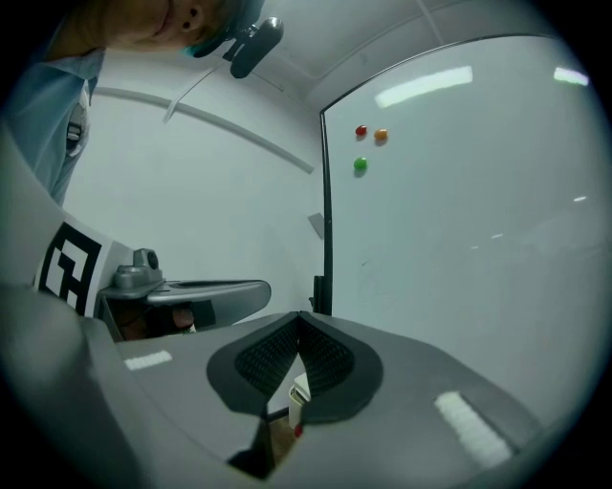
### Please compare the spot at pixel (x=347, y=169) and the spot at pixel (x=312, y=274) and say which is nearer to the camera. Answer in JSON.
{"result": "spot at pixel (x=347, y=169)"}

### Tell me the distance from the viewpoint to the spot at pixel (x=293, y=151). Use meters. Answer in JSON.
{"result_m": 1.141}

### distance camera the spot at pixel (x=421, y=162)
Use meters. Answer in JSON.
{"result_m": 0.183}

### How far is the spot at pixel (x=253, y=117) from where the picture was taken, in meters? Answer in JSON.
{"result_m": 0.932}

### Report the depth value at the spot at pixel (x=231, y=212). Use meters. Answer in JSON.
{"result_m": 0.789}

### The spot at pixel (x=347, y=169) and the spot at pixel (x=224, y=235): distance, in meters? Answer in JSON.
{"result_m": 0.713}

